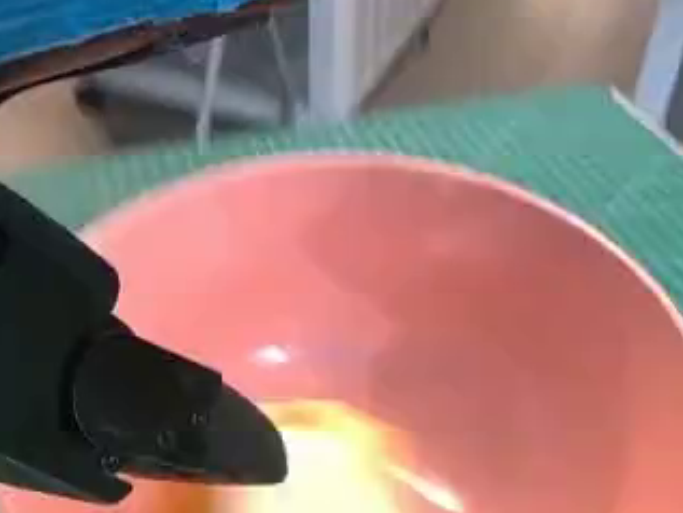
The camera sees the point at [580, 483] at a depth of 265 mm.
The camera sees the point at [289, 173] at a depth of 306 mm.
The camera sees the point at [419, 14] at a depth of 1696 mm.
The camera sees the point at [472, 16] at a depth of 1795 mm.
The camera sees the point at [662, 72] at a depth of 1192 mm.
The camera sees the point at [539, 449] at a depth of 287 mm.
